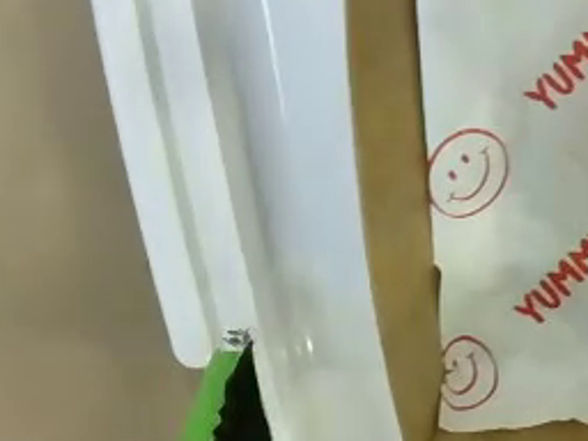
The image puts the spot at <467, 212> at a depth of 6.4 inches.
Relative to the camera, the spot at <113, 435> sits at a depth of 8.7 inches.
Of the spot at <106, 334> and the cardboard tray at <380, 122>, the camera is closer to the cardboard tray at <380, 122>.
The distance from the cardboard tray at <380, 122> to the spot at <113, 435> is 4.9 inches.
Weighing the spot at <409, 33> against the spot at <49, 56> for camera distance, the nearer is the spot at <409, 33>.
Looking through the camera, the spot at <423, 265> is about 6.3 inches away.
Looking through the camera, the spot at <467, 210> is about 6.4 inches away.
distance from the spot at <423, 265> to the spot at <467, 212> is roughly 0.6 inches
